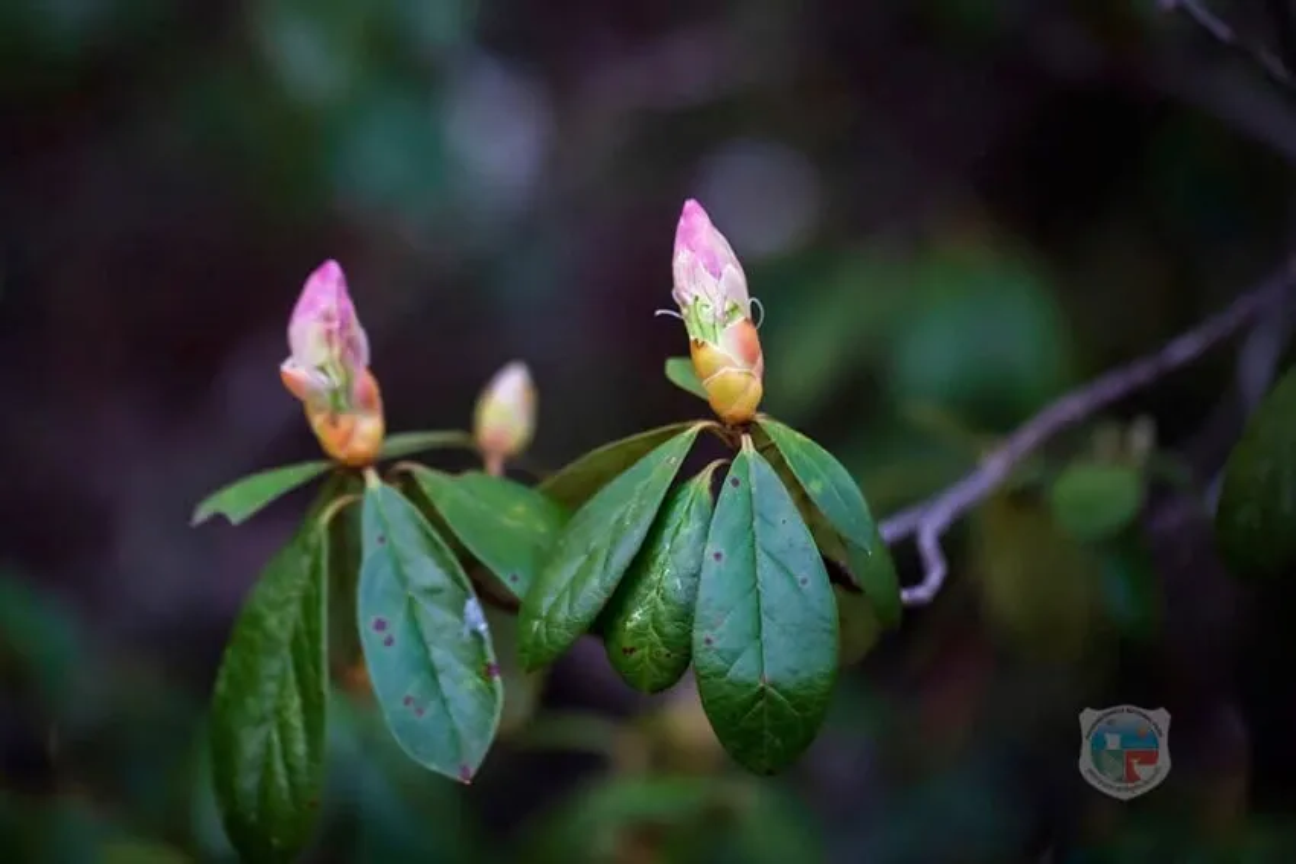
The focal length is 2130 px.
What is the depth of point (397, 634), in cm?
41.1
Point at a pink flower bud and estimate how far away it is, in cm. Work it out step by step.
Pixel: (717, 317)
Edge pixels: (689, 200), (743, 422)
Size in pixels = √((743 - 689)² + (422 - 200)²) = 228 px
True size ≈ 4.3 cm
Depth = focal length · true size / size in pixels = 2130 · 4.3 / 228 = 40.2 cm
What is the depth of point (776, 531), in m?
0.384
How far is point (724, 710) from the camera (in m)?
0.378
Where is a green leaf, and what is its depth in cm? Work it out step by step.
Pixel: (764, 622)
Edge pixels: (749, 448), (770, 771)
Size in pixels = √((770 - 749)² + (771 - 448)²) = 324 px
True size ≈ 5.8 cm
Depth = focal length · true size / size in pixels = 2130 · 5.8 / 324 = 38.1 cm
